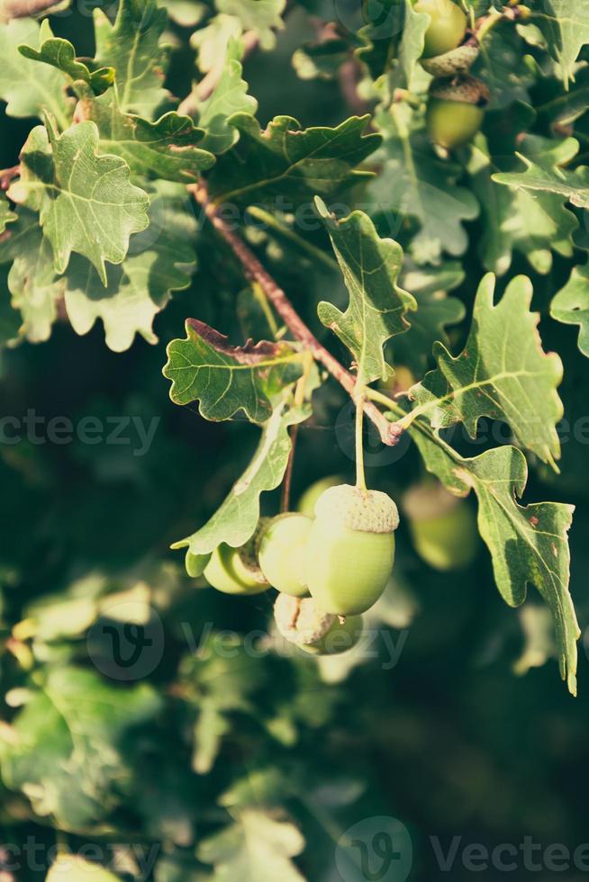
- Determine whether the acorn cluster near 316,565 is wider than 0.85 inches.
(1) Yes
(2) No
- (1) Yes
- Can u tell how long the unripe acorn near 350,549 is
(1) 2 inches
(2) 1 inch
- (2) 1 inch
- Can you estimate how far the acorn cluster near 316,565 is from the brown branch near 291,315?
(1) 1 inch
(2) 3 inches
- (2) 3 inches
